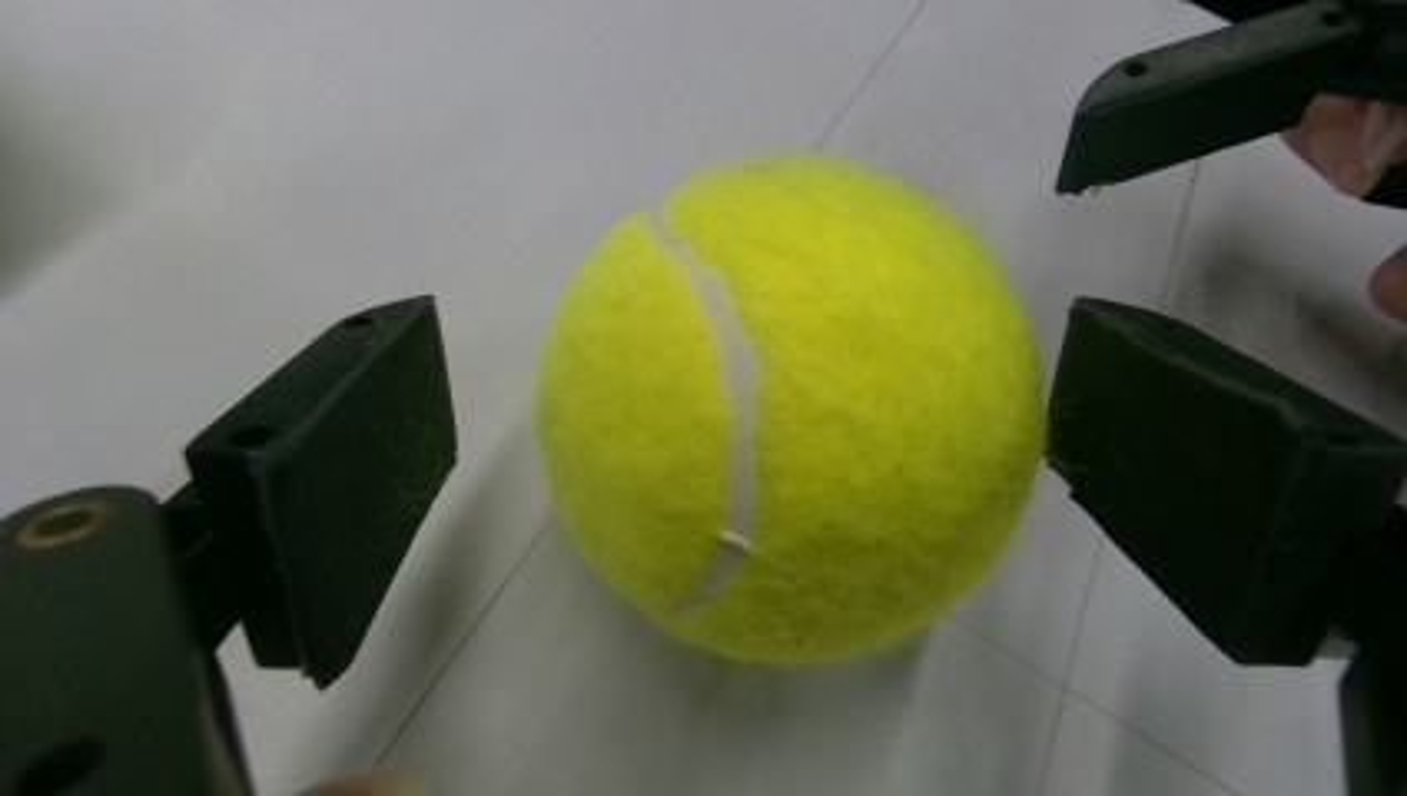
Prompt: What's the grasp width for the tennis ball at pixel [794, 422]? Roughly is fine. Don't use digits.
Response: Six centimetres

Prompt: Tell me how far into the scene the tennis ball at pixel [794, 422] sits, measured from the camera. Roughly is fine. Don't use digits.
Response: Seven centimetres

